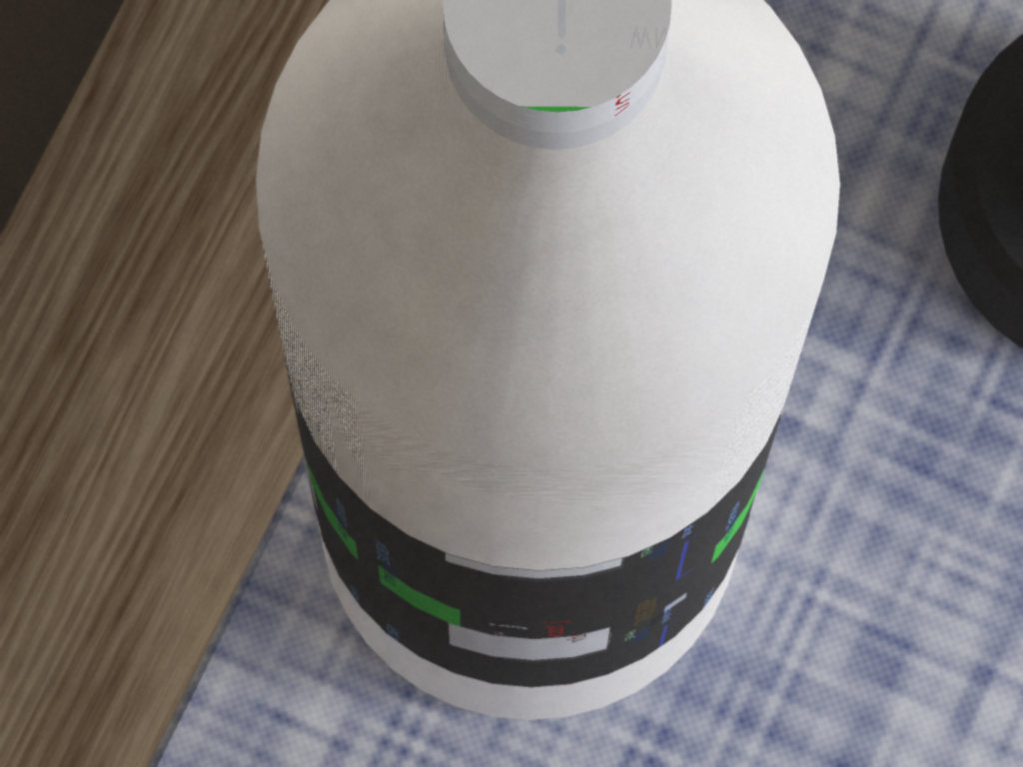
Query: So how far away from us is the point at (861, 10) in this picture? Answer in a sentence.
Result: In camera coordinates, the point at (861, 10) has a depth of 83.2 cm.
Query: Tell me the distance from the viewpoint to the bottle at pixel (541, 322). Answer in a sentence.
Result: The distance between the lens and the bottle at pixel (541, 322) is 54.5 cm.
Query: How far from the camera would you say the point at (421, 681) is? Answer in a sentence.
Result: The point at (421, 681) has a depth from the camera of 78.4 cm.
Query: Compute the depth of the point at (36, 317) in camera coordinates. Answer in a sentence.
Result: Seen from the camera, the point at (36, 317) lies at a depth of 144.3 cm.
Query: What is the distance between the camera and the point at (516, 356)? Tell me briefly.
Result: The camera depth at the point at (516, 356) is 55.1 cm.
